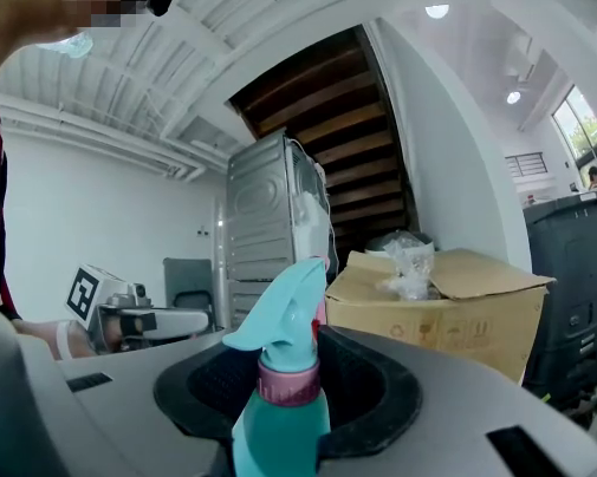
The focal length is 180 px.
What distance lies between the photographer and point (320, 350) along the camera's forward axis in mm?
96

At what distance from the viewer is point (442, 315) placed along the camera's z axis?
29.1cm

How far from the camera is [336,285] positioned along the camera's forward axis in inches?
23.32

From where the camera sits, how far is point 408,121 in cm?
125.7

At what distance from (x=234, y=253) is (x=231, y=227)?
0.162 m

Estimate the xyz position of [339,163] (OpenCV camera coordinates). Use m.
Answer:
(0.433, -0.783, 1.753)

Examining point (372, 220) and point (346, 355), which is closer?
point (346, 355)

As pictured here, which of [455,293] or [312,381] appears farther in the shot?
[455,293]

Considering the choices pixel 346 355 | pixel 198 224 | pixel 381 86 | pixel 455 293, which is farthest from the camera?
pixel 198 224

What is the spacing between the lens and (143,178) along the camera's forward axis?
1.721 m

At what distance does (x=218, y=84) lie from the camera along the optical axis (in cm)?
107.9

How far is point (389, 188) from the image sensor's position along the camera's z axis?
180.3 centimetres

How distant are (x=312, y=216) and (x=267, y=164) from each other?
386 mm

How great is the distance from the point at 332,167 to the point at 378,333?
176.5cm

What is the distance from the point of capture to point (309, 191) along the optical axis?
3.375 ft

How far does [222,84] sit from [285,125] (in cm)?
66.8

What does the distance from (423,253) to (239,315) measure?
3.186ft

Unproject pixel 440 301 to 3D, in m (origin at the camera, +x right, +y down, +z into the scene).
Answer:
(0.292, 0.131, 0.301)

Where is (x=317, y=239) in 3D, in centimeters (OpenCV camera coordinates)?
(10.0, 0.3, 93.4)

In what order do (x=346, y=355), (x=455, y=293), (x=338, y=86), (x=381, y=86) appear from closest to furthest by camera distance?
1. (x=346, y=355)
2. (x=455, y=293)
3. (x=381, y=86)
4. (x=338, y=86)

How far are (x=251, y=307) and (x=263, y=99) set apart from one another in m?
1.669

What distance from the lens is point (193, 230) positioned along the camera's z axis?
7.352ft

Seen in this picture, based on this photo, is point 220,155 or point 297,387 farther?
point 220,155
